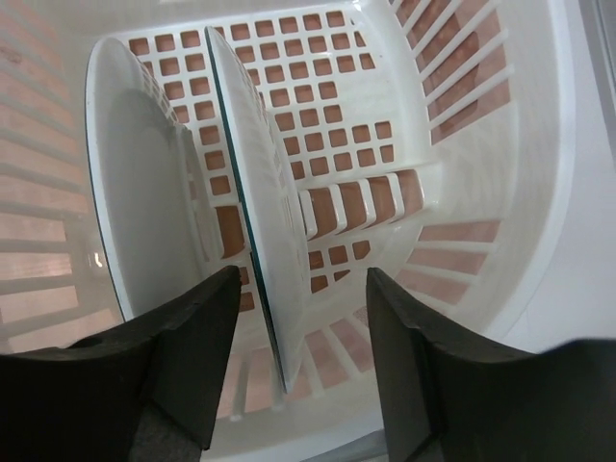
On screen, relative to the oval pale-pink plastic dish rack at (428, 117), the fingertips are lower.
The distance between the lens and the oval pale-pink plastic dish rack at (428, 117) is 32.0 centimeters.
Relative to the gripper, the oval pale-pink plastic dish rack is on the right.
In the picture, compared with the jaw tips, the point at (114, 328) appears lower.
